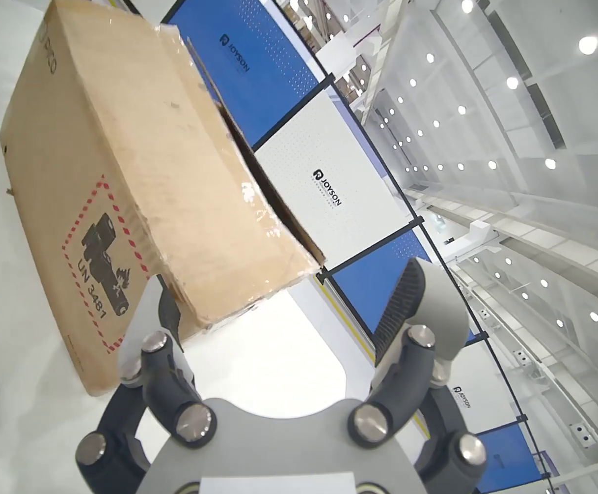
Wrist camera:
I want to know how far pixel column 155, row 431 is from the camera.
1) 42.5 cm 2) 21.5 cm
2
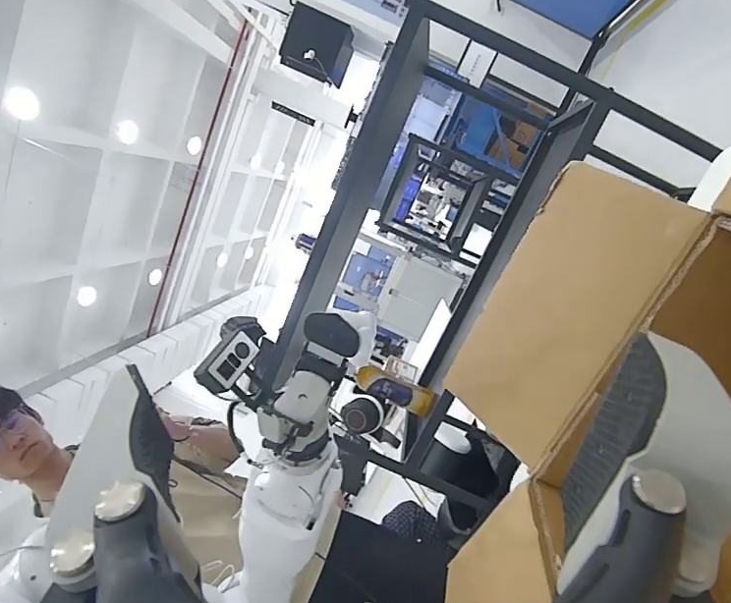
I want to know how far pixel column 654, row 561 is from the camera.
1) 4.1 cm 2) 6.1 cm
2
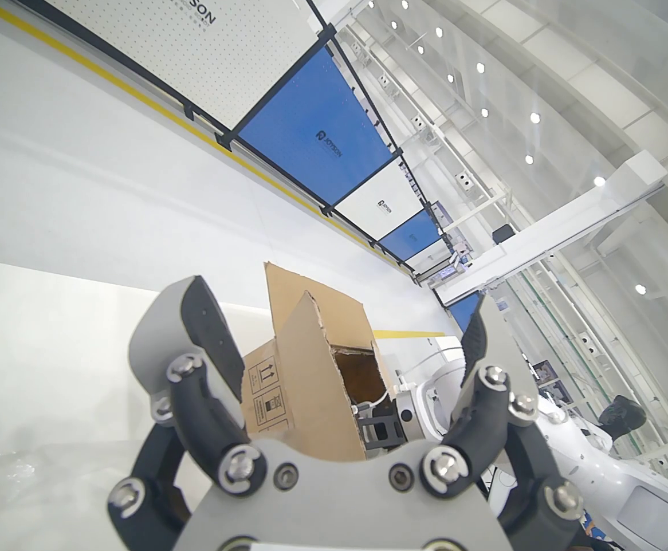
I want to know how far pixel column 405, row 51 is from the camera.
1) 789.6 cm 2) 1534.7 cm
1
